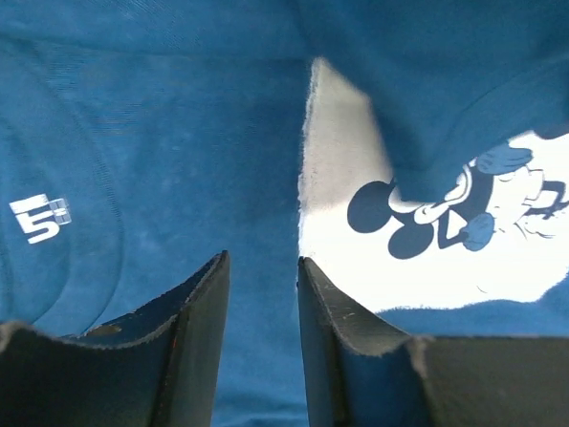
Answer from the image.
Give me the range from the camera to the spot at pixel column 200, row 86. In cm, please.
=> 14.2 centimeters, roughly.
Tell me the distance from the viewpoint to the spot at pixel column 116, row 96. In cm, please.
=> It's roughly 13.9 centimeters from the lens.
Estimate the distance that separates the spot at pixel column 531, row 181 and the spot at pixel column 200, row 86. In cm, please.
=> About 17.3 centimeters, straight-line.
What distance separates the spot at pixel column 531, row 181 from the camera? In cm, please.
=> Roughly 19.6 centimeters from the viewpoint.
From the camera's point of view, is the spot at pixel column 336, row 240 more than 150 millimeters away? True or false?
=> True.
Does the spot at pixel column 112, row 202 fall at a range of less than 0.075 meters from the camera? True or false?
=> False.
